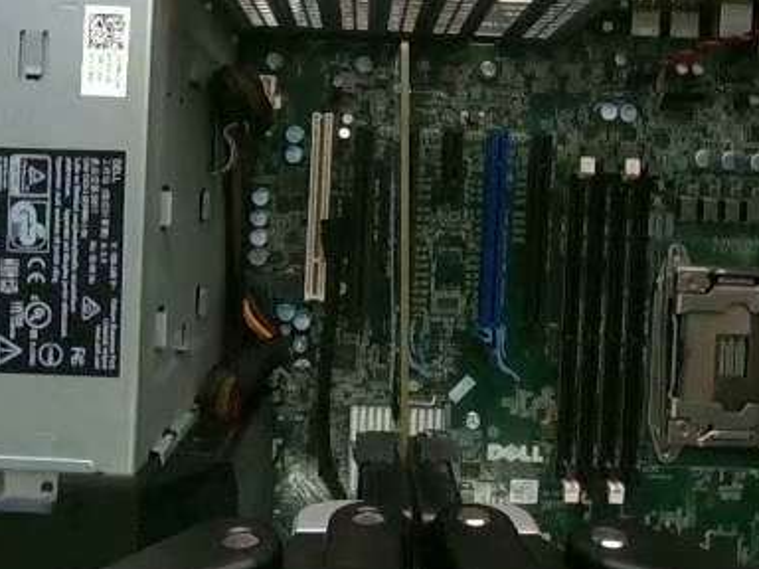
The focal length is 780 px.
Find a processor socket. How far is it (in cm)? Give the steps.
Position in the image: (730, 374)
Endpoints: (729, 447), (735, 271)
Apparent span = √((735 − 729)² + (447 − 271)²) = 176 px
Physical span ≈ 8.2 cm
Depth = focal length × physical span / apparent span = 780 × 8.2 / 176 = 36.3 cm
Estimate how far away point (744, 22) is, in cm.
33.9
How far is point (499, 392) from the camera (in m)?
0.367
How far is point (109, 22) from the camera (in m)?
0.220
